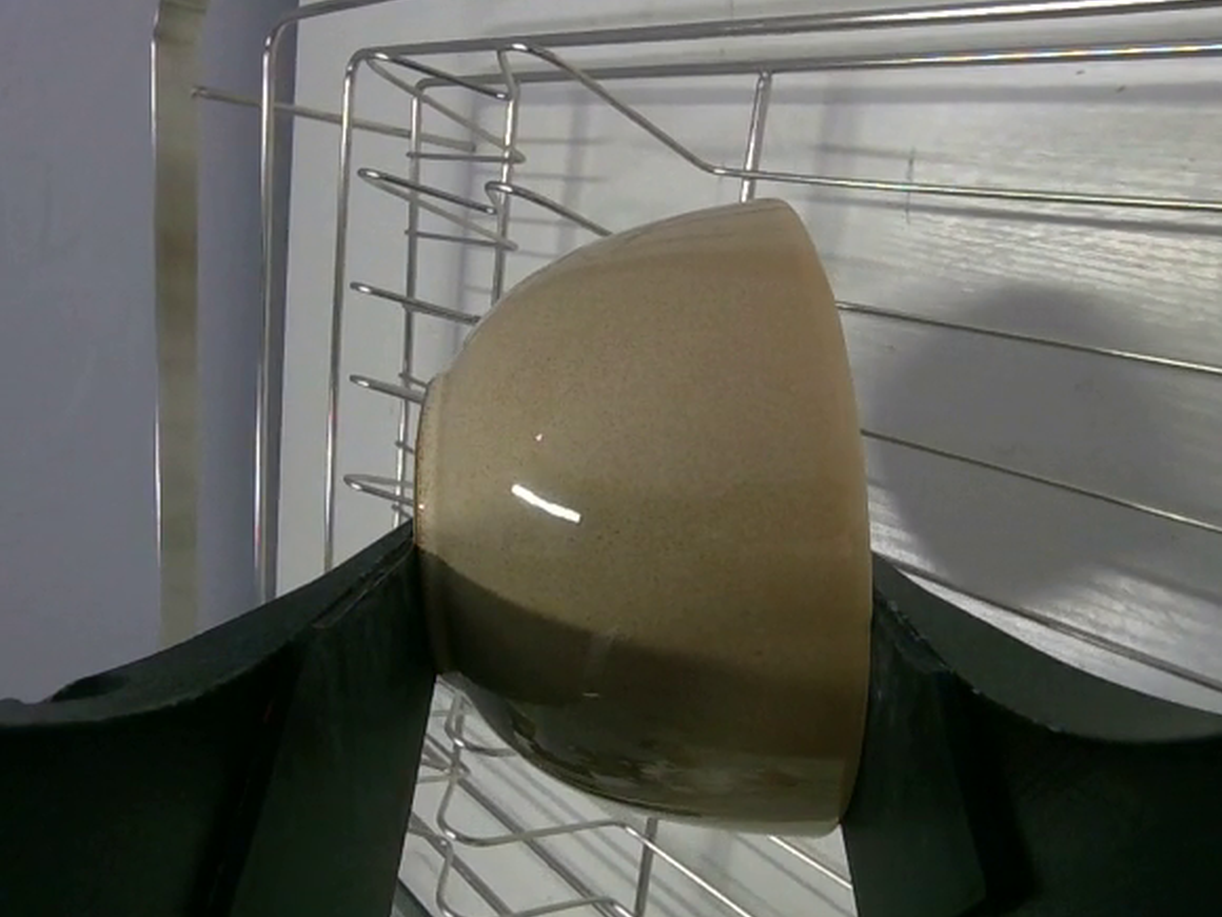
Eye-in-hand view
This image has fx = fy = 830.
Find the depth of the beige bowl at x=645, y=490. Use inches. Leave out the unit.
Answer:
4.1
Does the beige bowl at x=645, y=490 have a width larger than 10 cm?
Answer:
No.
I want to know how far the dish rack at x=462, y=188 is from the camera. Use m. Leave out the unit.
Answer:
0.355
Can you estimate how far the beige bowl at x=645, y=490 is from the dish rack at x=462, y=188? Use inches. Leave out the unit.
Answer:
11.3
